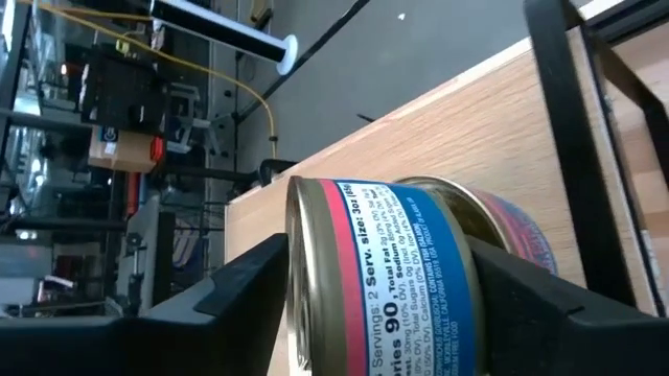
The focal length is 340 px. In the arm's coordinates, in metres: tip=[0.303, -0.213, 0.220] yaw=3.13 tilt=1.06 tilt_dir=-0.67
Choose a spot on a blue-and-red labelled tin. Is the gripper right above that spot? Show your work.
Blue-and-red labelled tin: pixel (387, 306)
Spot straight below the gripper: (503, 249)
Offset right in the picture ≈ 0.026 m, after correcting for the viewing angle (in raw pixels, the point is left of the landing spot)
Offset up in the picture ≈ -0.015 m
Picture right, in the arm's axes = (cos(yaw), sin(yaw)) = (cos(3.13), sin(3.13)) = (-1.000, 0.012)
Picture up, in the arm's axes = (-sin(yaw), cos(yaw)) = (-0.012, -1.000)
Move = offset right · picture right + offset up · picture up = 0.026 · (-1.000, 0.012) + (-0.015) · (-0.012, -1.000) = (-0.026, 0.015) m
Target = tip + move = (0.303, -0.213) + (-0.026, 0.015) = (0.277, -0.198) m
Length of the move = √((-0.026)² + 0.015²) = 0.030 m
Lined up (within 0.02 m)? 0.030 ≥ 0.02, so no
